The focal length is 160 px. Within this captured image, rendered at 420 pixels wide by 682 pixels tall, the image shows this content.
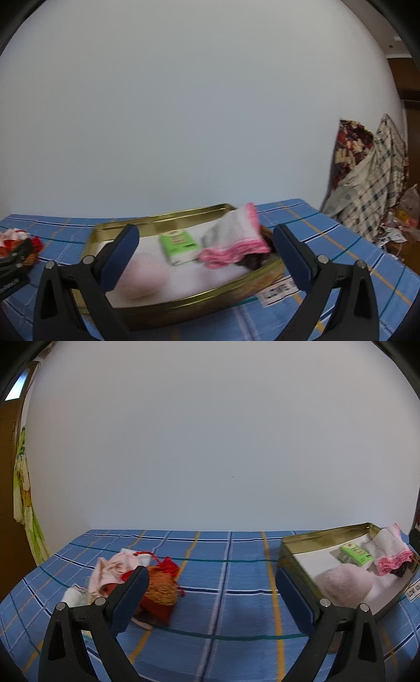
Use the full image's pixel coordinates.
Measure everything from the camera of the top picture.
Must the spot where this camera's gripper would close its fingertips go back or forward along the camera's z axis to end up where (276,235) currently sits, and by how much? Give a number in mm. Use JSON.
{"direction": "back", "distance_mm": 34}

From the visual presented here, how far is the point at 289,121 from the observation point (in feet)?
1.30

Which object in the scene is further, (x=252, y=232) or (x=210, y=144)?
(x=210, y=144)

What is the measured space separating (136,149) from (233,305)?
1.174 ft

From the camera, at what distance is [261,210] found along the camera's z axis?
0.41 meters

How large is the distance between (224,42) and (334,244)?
0.53 meters

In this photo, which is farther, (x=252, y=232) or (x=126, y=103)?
(x=126, y=103)

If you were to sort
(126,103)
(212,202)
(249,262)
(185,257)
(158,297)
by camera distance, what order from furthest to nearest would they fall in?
(212,202)
(126,103)
(185,257)
(249,262)
(158,297)

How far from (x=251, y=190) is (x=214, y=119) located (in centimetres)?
21.3

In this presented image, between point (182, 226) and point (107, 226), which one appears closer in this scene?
point (107, 226)

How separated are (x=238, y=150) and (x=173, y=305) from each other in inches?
14.04

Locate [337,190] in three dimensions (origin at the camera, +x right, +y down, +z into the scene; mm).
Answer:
(489, 44, 448)

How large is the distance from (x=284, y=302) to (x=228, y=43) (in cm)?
53.5

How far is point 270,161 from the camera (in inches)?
16.51

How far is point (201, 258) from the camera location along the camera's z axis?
0.21m

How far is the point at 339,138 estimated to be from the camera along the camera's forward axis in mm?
448

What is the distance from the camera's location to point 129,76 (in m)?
0.30

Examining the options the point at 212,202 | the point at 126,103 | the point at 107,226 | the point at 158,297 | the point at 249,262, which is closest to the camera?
the point at 158,297

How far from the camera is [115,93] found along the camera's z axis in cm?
30.3

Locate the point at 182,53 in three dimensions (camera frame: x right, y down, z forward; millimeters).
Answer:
(-55, -303, 300)

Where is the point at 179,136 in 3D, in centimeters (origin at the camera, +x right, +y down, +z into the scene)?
(-6.0, -9.8, 36.0)

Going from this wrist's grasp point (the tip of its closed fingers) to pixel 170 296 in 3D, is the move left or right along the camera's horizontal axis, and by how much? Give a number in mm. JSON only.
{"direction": "left", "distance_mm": 45}

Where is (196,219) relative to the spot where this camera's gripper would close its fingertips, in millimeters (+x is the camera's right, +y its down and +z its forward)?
(-18, 47, 200)

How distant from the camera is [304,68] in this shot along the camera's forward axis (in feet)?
1.17

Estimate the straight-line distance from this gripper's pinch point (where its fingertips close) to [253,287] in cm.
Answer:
11.0

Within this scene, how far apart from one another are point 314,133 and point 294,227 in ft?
1.07

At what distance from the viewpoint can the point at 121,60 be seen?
0.28 m
